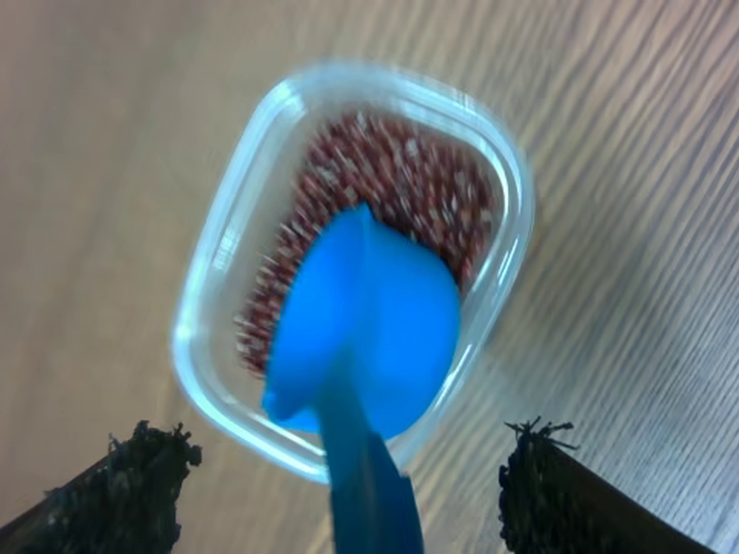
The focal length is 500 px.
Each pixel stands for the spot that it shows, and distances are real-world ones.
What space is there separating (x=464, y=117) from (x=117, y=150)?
0.21m

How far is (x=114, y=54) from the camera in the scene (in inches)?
11.05

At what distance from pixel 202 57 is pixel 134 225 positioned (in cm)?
10.3

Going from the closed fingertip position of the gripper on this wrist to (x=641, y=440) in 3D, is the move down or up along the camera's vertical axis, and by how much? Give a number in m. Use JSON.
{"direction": "down", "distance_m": 0.045}

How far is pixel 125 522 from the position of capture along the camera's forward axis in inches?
2.78

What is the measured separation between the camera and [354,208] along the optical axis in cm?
22.2

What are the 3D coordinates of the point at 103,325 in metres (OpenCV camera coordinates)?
(-0.163, 0.030, 0.299)

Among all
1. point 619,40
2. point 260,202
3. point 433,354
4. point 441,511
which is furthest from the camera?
point 441,511

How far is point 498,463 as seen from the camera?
0.852 ft

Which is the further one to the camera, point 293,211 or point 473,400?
point 473,400

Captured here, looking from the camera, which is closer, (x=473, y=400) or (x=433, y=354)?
(x=433, y=354)

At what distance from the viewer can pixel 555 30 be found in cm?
23.5

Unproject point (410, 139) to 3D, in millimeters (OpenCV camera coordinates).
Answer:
(17, -57, 209)

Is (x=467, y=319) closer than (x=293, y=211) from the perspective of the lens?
Yes

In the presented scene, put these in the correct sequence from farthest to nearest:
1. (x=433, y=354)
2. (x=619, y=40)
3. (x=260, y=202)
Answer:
(x=619, y=40) → (x=260, y=202) → (x=433, y=354)

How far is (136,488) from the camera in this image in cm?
7.2

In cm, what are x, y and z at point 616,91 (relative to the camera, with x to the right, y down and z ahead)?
(11.3, -8.5, 23.2)

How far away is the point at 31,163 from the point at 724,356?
0.39 meters

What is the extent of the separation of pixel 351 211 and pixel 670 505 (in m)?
0.21

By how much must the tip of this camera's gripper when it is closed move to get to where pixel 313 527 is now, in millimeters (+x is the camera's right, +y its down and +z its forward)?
(-28, 108, 189)

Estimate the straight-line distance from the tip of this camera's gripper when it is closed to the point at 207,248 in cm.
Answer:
13.3

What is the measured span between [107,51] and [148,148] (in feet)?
0.20

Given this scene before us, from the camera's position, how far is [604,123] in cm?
23.5

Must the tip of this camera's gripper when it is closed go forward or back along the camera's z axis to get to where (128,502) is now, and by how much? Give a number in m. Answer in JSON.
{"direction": "back", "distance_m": 0.024}

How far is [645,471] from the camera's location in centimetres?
24.6

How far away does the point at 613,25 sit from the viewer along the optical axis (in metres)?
0.23

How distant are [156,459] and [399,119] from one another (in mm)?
164
